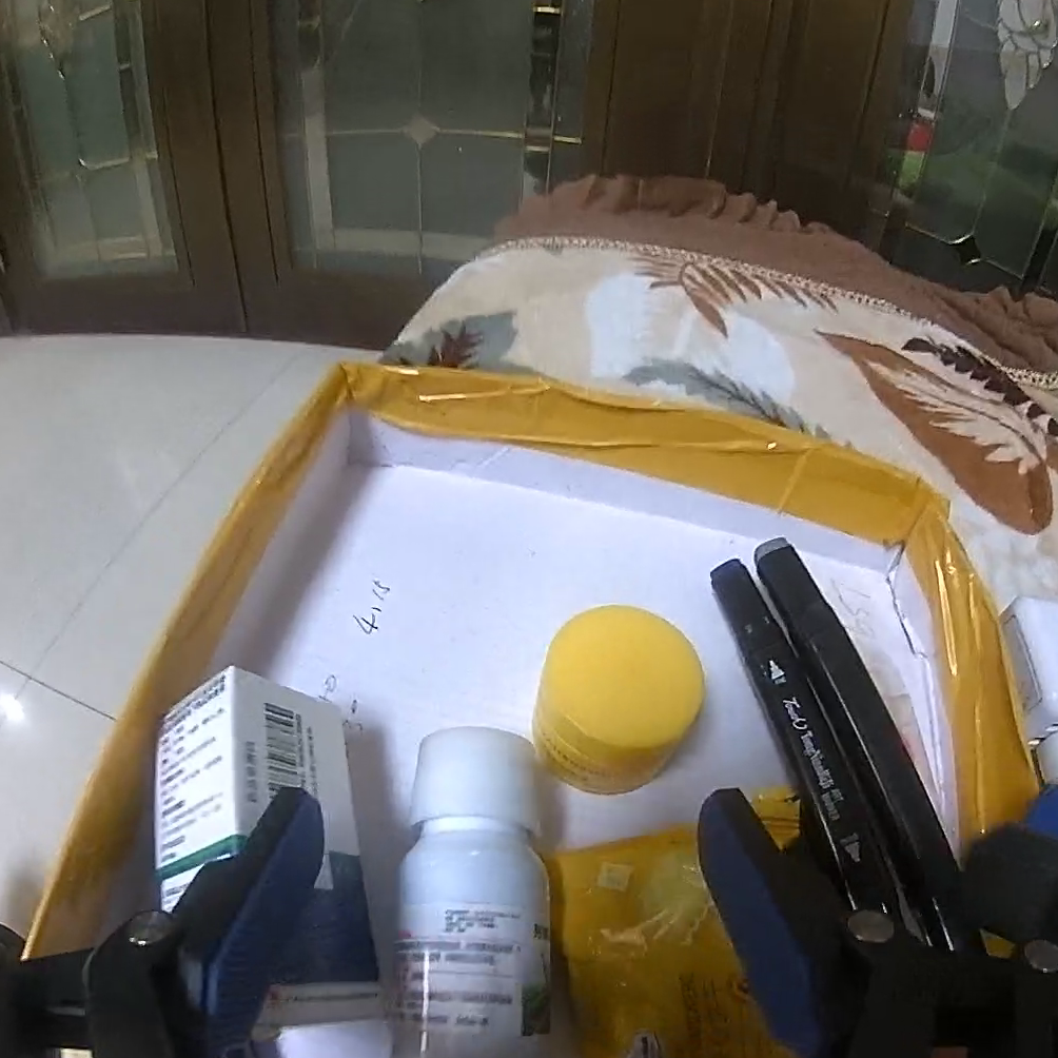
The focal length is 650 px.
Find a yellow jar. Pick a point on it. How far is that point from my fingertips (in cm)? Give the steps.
Where the fingertips would meet: at (510, 793), depth ~ 13.1 cm
Yellow jar: at (620, 697), depth ~ 15.1 cm
Ahead = object depth - fingertip depth = 15.1 - 13.1 = 2.0 cm
Right of the fingertips ~ 2.6 cm
Down from the fingertips ~ -1.8 cm
Straight-line distance = sqrt(ahead**2 + right**2 + down**2) = sqrt(2.0**2 + 2.6**2 + (-1.8)**2) = 3.7 cm
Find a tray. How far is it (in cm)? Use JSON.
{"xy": [412, 407], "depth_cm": 21.8}
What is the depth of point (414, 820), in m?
0.136
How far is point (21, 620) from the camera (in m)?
0.710
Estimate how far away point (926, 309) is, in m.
0.381
